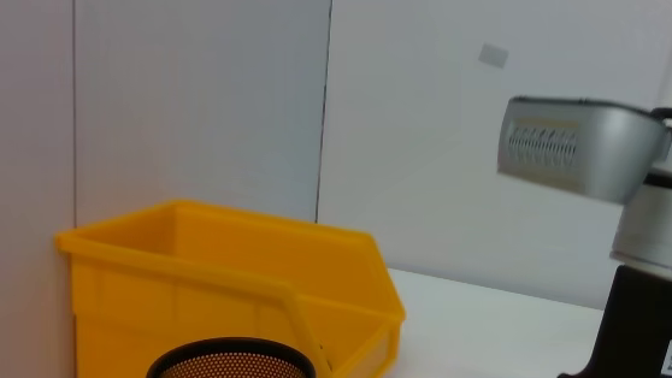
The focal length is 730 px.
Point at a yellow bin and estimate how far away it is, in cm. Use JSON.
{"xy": [172, 275], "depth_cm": 48.2}
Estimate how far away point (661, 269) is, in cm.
37.0
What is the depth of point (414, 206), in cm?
86.8
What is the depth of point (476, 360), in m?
0.650
